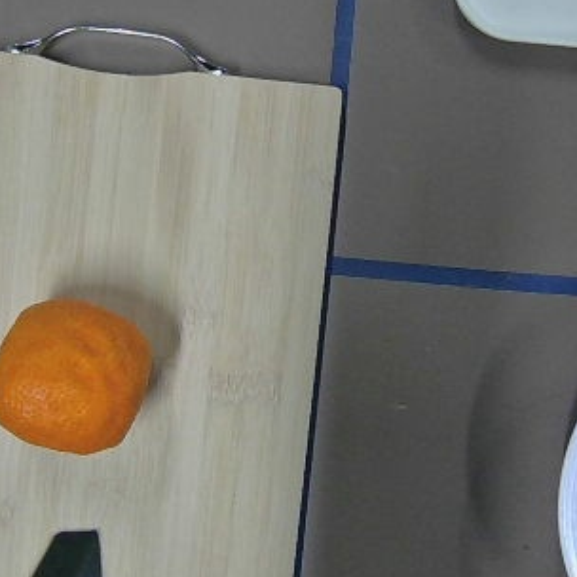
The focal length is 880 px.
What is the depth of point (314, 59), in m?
0.47
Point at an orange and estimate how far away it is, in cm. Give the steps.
Pixel: (71, 365)
Edges: (46, 446), (94, 304)
Apparent span = √((94 − 46)² + (446 − 304)²) = 150 px
Physical span ≈ 7.0 cm
Distance from the camera = focal length × physical span ÷ apparent span = 880 × 7.0 ÷ 150 = 41.1 cm
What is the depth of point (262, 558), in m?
0.48
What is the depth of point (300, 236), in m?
0.47
